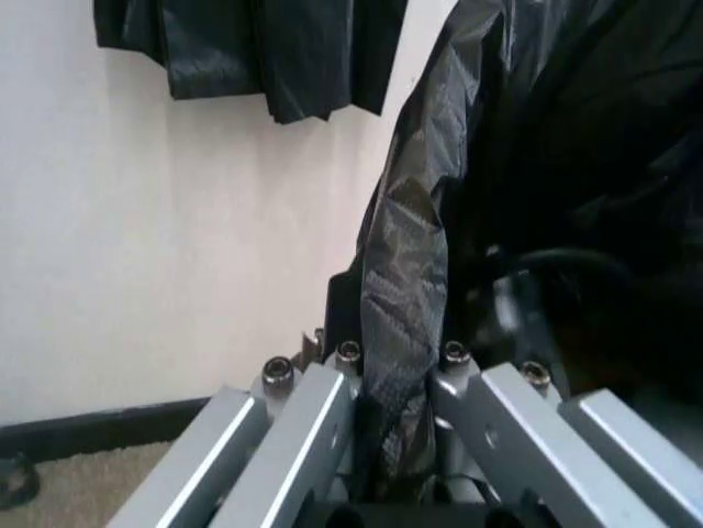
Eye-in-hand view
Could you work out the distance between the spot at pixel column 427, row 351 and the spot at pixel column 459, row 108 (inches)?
2.2 inches
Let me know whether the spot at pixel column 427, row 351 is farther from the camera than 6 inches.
No
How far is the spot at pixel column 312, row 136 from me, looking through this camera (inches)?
17.5 inches
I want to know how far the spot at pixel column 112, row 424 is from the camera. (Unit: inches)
18.8 inches
